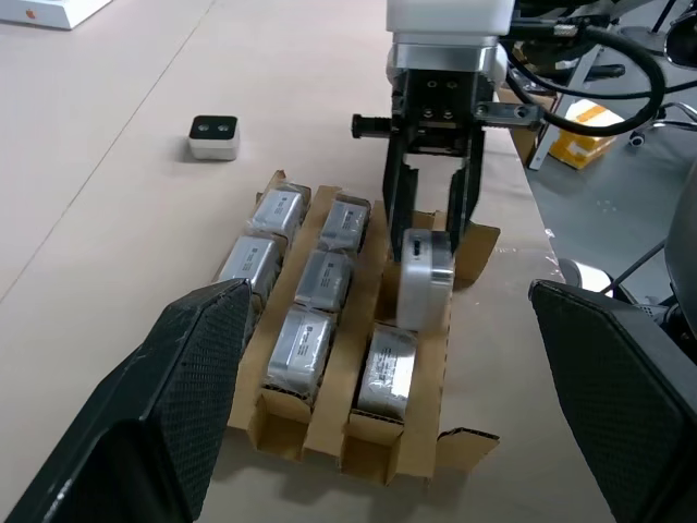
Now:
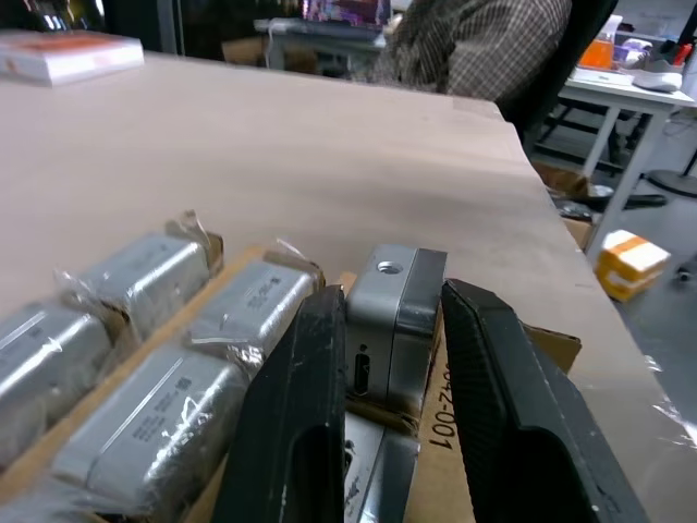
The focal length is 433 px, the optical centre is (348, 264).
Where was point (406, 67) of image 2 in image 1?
out of view
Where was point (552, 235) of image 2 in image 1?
[502, 149]
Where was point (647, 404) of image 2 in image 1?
[542, 257]
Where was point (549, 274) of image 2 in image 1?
[497, 180]
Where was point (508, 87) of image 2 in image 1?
out of view
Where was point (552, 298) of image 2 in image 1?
[498, 197]
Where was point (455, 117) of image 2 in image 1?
hidden
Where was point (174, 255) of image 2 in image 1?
[292, 202]
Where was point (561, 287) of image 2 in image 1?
[504, 189]
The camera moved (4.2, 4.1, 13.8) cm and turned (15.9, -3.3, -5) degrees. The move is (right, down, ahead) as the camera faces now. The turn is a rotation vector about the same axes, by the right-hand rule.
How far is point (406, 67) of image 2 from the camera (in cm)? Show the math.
Same point in image 1: out of view, so can't triangulate
Depth by eye ≈ 90.6 cm
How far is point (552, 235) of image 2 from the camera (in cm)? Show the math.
Same point in image 1: (502, 149)
Lens distortion: small
Corrected for the turn = (502, 149) rotated by (-15.9, 3.3, 5) degrees = (530, 285)
Disparity in y = 285 - 235 = 50 px
Pixels from centre = 285 - 264 = 21 px
Depth = (focal length * move down - pixels from centre * move ahead) / disparity = (433 * 4.1 - 21 * 13.8) / 50 = (1775.3 - 289.8) / 50 = 1485.5 / 50 = 29.7 cm
